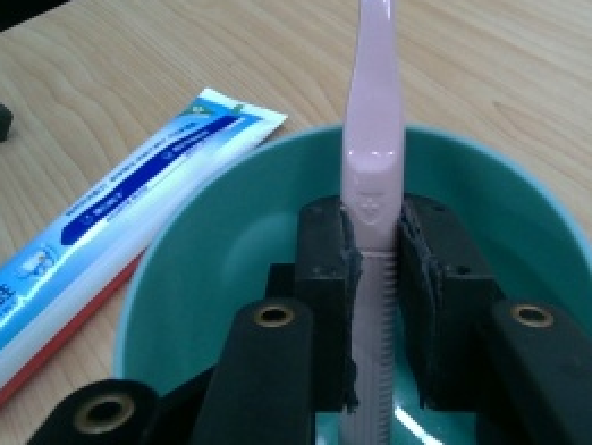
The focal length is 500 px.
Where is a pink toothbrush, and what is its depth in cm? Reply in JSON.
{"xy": [373, 132], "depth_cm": 9.6}
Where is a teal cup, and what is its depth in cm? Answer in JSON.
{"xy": [227, 237], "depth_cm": 11.8}
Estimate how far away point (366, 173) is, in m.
0.095
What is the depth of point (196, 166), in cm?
22.8
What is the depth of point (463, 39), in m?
0.295
